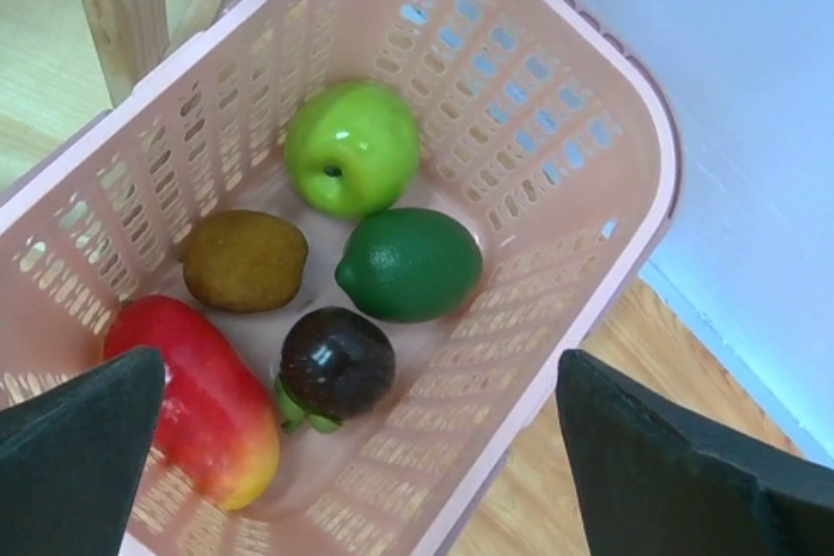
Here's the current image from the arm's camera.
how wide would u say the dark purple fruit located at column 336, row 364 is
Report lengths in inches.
Approximately 2.5in
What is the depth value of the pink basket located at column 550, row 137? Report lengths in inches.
Approximately 14.0in
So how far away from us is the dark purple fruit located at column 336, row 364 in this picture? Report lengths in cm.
Approximately 35.5cm
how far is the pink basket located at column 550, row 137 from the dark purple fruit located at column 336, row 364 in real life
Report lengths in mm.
Approximately 166mm
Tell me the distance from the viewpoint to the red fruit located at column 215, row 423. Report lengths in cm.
Approximately 33.7cm
